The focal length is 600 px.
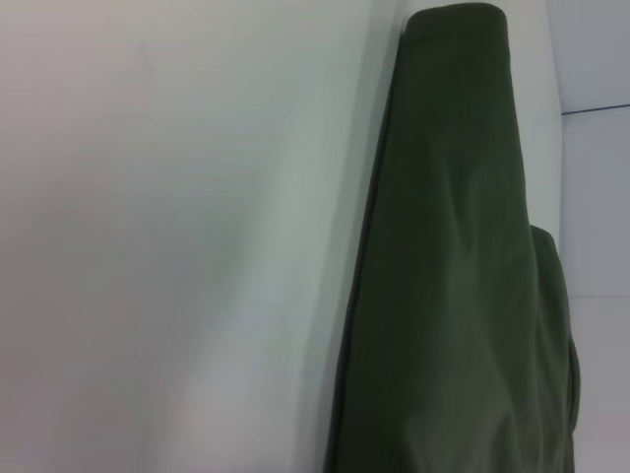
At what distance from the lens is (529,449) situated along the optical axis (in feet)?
0.974

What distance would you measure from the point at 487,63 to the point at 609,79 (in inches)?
35.19

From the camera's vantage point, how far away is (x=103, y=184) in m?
0.122

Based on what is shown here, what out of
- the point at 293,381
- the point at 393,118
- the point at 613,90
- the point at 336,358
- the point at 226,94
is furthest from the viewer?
the point at 613,90

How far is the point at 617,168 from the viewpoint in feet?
3.335

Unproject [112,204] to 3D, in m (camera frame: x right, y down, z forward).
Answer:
(-0.040, -0.007, 0.124)

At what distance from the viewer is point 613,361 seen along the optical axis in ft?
2.760

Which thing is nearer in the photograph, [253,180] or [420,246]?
[253,180]

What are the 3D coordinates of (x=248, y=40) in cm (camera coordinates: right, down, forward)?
(-1.7, -5.7, 17.3)

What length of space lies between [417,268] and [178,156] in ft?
0.365

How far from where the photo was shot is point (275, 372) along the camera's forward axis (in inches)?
6.95

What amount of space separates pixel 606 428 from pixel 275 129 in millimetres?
781

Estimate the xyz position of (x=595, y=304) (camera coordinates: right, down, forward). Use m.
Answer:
(0.428, 0.094, 0.904)

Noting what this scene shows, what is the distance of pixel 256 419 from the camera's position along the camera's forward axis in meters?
0.167

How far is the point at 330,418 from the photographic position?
20.8 cm

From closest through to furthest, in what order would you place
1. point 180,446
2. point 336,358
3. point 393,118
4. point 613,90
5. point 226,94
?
point 180,446
point 226,94
point 336,358
point 393,118
point 613,90

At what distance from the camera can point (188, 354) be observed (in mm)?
143

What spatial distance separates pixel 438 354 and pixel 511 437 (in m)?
0.096

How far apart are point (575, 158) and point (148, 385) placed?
107.9cm

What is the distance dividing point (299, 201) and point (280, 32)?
0.054m

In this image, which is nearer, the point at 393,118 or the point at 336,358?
the point at 336,358

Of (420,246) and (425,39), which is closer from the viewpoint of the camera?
(420,246)

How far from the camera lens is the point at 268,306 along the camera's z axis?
17.5cm
